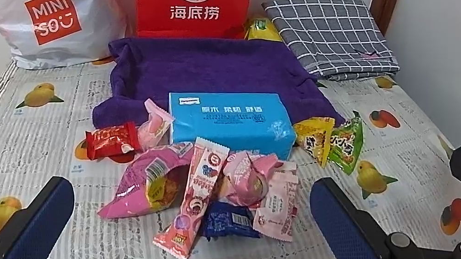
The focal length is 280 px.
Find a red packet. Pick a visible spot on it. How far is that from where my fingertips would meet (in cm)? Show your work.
Where the fingertips would meet: pixel (190, 172), depth: about 13.1 cm
Red packet: pixel (109, 141), depth: about 34.7 cm
Ahead = object depth - fingertip depth = 34.7 - 13.1 = 21.6 cm
Right of the fingertips: about -10.3 cm
Down from the fingertips: about 1.9 cm
Distance = sqrt(ahead^2 + right^2 + down^2) = sqrt(21.6^2 + (-10.3)^2 + 1.9^2) = 24.0 cm
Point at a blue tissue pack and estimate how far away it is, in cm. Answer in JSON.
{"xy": [229, 122], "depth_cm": 34.0}
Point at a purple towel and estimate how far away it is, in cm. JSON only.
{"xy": [210, 66], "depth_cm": 54.6}
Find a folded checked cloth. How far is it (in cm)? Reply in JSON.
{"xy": [330, 35], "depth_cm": 62.1}
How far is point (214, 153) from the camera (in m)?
0.29
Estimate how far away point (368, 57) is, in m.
0.59
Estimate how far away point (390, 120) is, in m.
0.45
